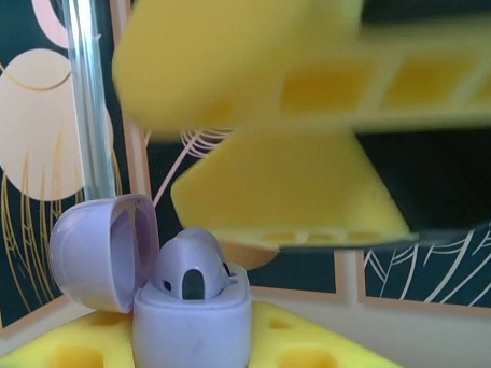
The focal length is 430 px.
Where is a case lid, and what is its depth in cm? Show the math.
Position in the image: (106, 240)
Endpoints: (104, 199), (104, 310)
Span in the image = 310 - 199 = 111 px
Physical span ≈ 1.9 cm
Depth = focal length · physical span / span in the image = 430 · 1.9 / 111 = 7.4 cm
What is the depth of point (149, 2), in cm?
6.0
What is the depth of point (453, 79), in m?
0.048
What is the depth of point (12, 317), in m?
0.630
